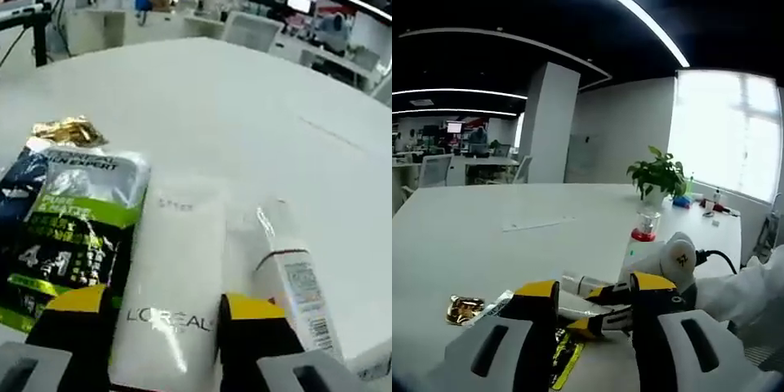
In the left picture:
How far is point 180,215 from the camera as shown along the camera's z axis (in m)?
0.13

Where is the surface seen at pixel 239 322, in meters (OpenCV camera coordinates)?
(0.018, 0.048, 0.087)

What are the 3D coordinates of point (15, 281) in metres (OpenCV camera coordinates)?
(-0.098, 0.050, 0.108)

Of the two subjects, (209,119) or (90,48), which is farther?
(90,48)

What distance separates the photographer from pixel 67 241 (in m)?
0.13

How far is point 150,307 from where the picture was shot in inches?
3.72

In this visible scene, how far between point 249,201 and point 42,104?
28.0cm

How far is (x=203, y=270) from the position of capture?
113mm

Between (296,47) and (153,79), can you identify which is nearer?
(153,79)

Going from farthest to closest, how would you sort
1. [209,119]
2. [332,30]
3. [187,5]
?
[187,5] > [332,30] > [209,119]

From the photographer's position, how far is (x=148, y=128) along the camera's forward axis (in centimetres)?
25.6

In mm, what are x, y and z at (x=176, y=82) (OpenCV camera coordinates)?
(-29, -182, 379)

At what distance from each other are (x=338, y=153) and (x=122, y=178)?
273mm

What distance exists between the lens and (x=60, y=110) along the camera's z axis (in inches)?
10.27

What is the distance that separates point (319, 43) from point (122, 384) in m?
3.33

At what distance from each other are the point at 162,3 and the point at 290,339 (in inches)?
122.96

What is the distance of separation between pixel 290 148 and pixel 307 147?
3.1 cm

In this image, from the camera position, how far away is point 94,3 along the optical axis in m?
2.79

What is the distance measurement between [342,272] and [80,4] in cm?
434.2

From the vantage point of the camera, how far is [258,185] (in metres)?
0.21

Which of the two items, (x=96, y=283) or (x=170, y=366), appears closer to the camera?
(x=170, y=366)

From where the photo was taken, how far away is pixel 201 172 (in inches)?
8.39

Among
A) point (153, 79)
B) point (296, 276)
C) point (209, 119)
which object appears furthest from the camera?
point (153, 79)
